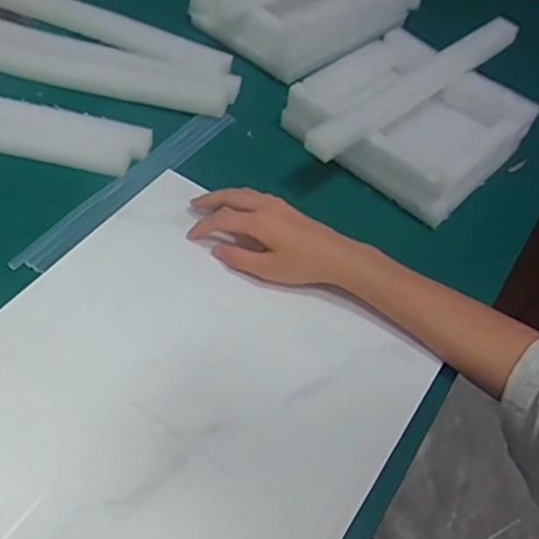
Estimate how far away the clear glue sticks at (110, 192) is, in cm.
55.0
